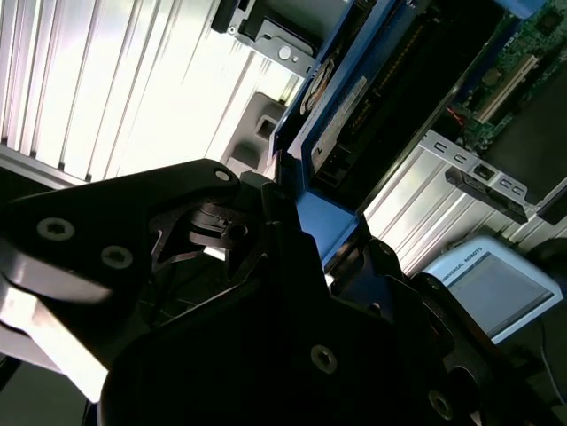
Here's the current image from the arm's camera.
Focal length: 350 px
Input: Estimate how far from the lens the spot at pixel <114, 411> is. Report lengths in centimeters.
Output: Maybe 5.1 cm.
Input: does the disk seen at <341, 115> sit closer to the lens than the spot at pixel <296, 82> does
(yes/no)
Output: yes
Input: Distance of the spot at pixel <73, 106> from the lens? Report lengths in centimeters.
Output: Close to 46.2 cm.
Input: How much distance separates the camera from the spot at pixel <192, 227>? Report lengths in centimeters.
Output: I'd say 10.7 cm.
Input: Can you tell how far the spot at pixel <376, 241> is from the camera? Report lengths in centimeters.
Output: It's roughly 13.1 cm from the lens.
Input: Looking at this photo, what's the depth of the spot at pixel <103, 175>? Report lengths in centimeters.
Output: The spot at pixel <103, 175> sits about 51.3 cm away.
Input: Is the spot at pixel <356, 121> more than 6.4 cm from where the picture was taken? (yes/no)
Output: yes
